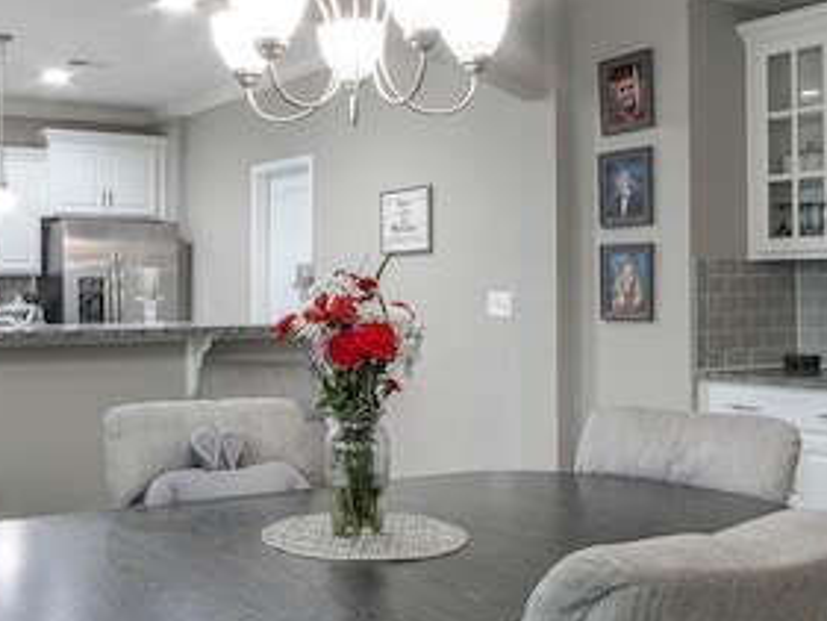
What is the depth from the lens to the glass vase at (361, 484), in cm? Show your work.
Opposite edges: (356, 419), (356, 537)
Physical size across the line of sight ≈ 23.1 cm
Apparent size = 537 − 419 = 118 px
Focal length ≈ 1080 px
Depth = focal length × physical size ÷ apparent size = 1080 × 23.1 ÷ 118 = 211.4 cm
